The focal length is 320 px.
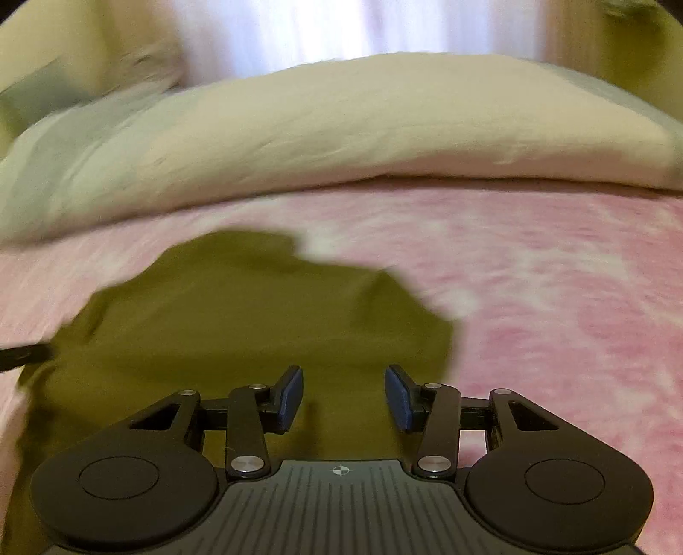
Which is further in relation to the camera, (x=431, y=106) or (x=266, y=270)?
(x=431, y=106)

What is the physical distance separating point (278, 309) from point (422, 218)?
167 mm

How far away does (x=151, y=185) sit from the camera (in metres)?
0.394

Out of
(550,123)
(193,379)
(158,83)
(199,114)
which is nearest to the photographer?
(193,379)

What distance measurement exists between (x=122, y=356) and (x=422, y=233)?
0.273m

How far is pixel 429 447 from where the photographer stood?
64mm

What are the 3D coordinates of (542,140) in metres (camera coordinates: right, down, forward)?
(0.234, -0.180, 0.288)

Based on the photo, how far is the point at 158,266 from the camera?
11.35 inches

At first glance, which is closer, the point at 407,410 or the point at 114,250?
the point at 407,410

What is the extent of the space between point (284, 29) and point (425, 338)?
57.88 inches

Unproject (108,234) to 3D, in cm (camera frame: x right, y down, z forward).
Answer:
(-36.3, -9.4, 39.2)

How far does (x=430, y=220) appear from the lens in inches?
11.74

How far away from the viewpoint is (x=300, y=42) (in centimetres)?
106.2

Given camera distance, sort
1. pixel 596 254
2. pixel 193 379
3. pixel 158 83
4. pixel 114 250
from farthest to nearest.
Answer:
pixel 158 83 > pixel 114 250 > pixel 596 254 > pixel 193 379

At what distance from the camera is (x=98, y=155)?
0.422 m

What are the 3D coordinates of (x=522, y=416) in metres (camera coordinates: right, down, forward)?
(0.052, 0.035, 0.077)

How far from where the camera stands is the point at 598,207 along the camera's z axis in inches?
11.37

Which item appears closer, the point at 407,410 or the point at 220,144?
the point at 407,410

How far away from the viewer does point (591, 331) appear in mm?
188

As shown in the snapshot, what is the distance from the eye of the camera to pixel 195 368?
18.0 centimetres

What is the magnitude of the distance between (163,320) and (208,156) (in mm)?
239

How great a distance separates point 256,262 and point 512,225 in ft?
0.809

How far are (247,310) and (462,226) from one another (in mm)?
209
